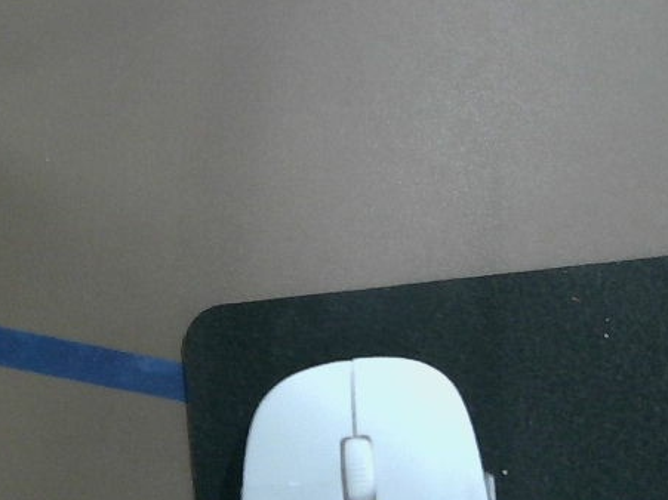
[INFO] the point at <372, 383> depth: 16.2cm
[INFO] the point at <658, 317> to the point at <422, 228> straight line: 7.5cm
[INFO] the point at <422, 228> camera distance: 20.5cm
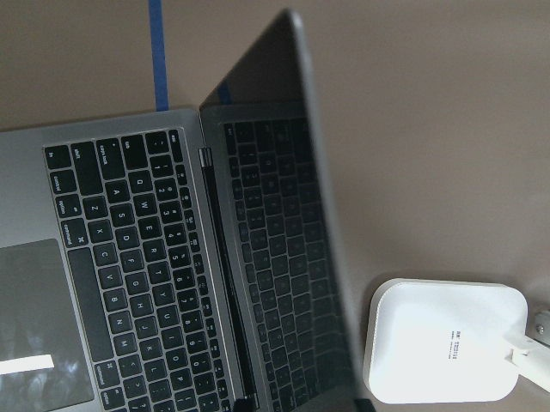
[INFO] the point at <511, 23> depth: 39.5cm
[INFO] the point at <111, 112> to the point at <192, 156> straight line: 7.4cm
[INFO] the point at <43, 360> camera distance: 31.4cm
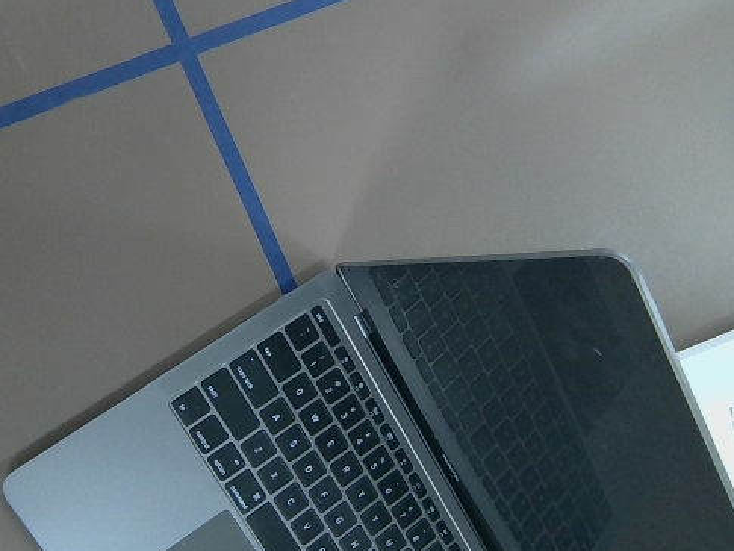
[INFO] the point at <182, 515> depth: 38.9cm
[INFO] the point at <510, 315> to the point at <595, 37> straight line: 26.3cm
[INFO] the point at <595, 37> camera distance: 47.8cm
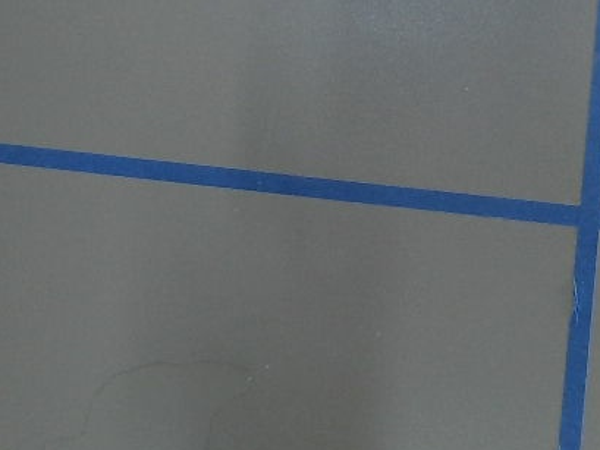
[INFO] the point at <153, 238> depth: 34.3cm
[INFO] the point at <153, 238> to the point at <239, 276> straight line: 4.7cm
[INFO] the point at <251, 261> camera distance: 33.6cm
